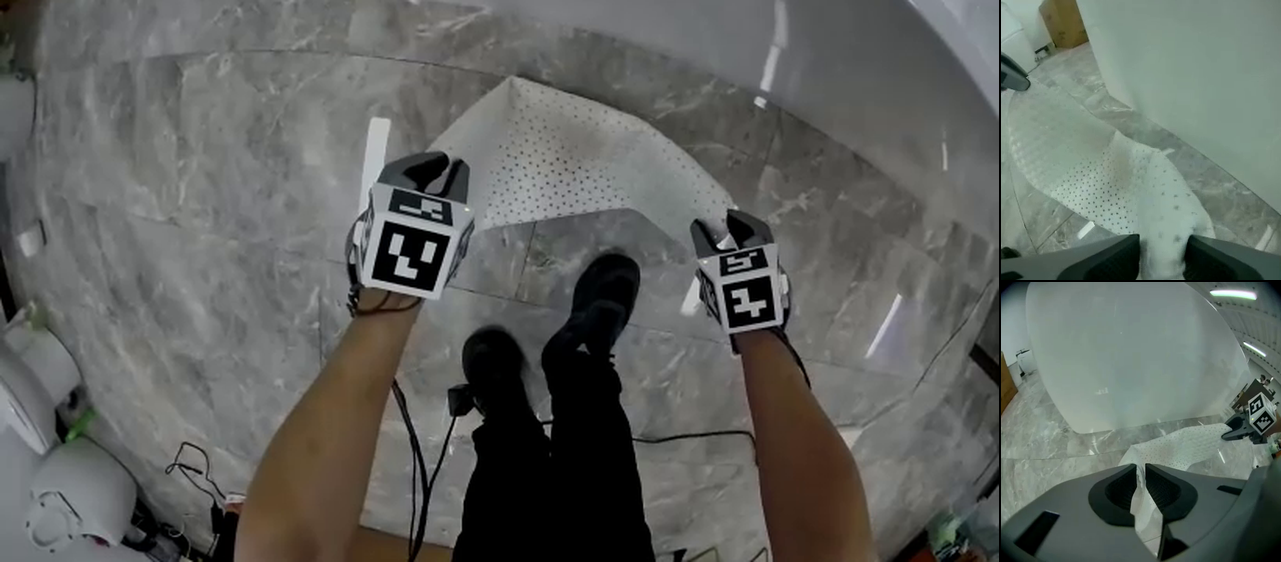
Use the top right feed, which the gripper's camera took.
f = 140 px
Point 1193,129 vs point 1158,59, which is nearer the lens?
a) point 1158,59 b) point 1193,129
a)

Give me the depth of point 1150,66.
a) 64.3 cm b) 32.9 cm c) 16.8 cm d) 8.6 cm
b)

Give the depth of point 1247,146 relative to the camera.
a) 48.0 cm b) 23.3 cm c) 5.5 cm d) 11.3 cm
b)

